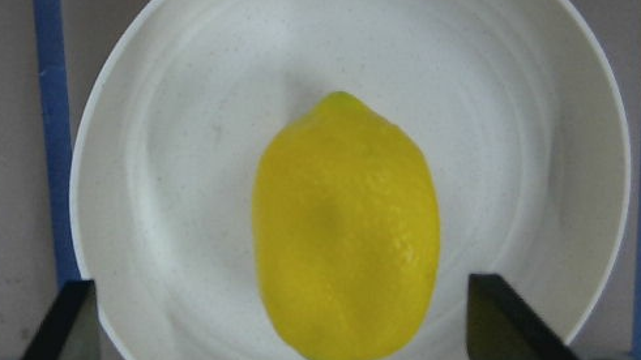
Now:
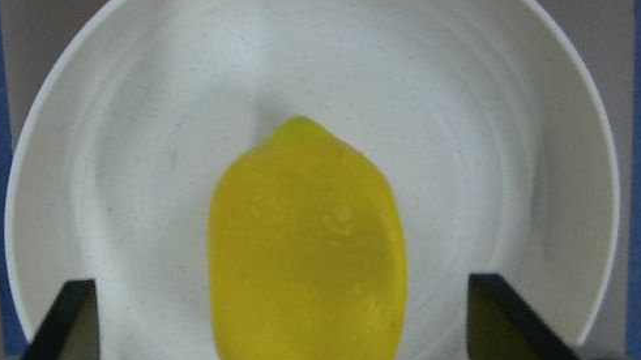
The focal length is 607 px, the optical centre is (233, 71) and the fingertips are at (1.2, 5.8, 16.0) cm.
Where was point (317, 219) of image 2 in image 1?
[360, 180]
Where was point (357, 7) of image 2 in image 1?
out of view
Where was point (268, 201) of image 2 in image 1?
[314, 165]
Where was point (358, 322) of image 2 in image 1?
[397, 273]
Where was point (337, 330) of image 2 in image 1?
[378, 280]
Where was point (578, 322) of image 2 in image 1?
[591, 285]
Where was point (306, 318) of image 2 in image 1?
[350, 270]
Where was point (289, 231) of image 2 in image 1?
[334, 191]
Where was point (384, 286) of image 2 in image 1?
[420, 240]
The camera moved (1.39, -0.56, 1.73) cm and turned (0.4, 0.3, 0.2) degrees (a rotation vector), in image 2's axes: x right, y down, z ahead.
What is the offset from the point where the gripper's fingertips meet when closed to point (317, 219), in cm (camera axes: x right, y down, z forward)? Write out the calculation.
Match in image 1: (360, 180)
Lens distortion: small
Corrected for the turn = (360, 180) rotated by (-0.4, -0.3, -0.2) degrees = (357, 184)
Parallax in x = 357 - 317 = 40 px
Pixels from centre = 357 - 233 = 124 px
Depth = (focal length * move right - pixels from centre * move ahead) / parallax = (607 * 1.39 - 124 * 1.73) / 40 = (843.73 - 214.52) / 40 = 629.21 / 40 = 15.7 cm
Right of the camera = (x - centre x) * depth / focal length = (317 - 233) * 15.7 / 607 = 2.2 cm
Down from the camera = (y - centre y) * depth / focal length = (219 - 71) * 15.7 / 607 = 3.8 cm
From the fingertips = (right, down, depth) - fingertips = (2.2, 3.8, 15.7) - (1.2, 5.8, 16.0) = (1.0, -2.0, -0.3) cm
Would the fingertips close on that exact spot? no
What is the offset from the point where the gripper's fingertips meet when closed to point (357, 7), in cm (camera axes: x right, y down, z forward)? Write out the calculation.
Match in image 1: out of view, so can't triangulate
Depth by eye ~ 20.4 cm
Right of the camera = (x - centre x) * depth / focal length = (357 - 233) * 20.4 / 607 = 4.2 cm
Down from the camera = (y - centre y) * depth / focal length = (7 - 71) * 20.4 / 607 = -2.2 cm
From the fingertips = (right, down, depth) - fingertips = (4.2, -2.2, 20.4) - (1.2, 5.8, 16.0) = (3.0, -8.0, 4.4) cm
Would the fingertips close on that exact spot? no
